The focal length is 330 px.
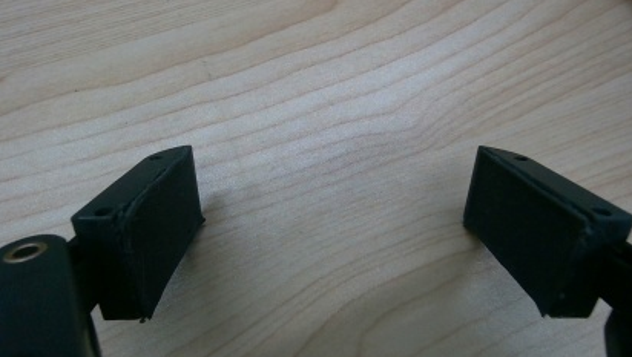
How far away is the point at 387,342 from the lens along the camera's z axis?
0.308 feet

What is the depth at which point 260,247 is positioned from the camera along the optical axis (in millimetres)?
103

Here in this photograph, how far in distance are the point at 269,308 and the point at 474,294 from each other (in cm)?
6.1

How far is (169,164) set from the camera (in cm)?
8.0

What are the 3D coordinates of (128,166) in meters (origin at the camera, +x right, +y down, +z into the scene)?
(-0.064, -0.004, 0.113)

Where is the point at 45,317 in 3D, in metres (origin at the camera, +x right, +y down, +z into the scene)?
(-0.039, 0.020, 0.047)

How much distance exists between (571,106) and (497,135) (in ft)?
0.11

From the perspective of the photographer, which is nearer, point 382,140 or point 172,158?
point 172,158

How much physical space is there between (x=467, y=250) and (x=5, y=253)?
0.373 feet

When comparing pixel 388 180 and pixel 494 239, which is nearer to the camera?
pixel 494 239

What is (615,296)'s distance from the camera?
6.2 cm

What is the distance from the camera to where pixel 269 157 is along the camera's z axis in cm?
11.5

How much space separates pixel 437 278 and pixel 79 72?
0.489 ft

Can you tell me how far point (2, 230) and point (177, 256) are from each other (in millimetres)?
68

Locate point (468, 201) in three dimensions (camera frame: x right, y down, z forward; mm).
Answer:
(47, 7, 102)

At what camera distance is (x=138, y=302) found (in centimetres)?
6.6

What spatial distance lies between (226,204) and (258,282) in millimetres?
27

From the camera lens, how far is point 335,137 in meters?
0.12

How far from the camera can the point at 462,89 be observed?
12.8 centimetres

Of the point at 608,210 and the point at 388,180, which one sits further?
the point at 388,180

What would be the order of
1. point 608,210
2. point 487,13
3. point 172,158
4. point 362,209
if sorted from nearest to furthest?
point 608,210 → point 172,158 → point 362,209 → point 487,13

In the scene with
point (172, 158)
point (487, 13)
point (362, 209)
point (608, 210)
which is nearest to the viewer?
point (608, 210)

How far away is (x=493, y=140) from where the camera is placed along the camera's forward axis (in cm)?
12.0
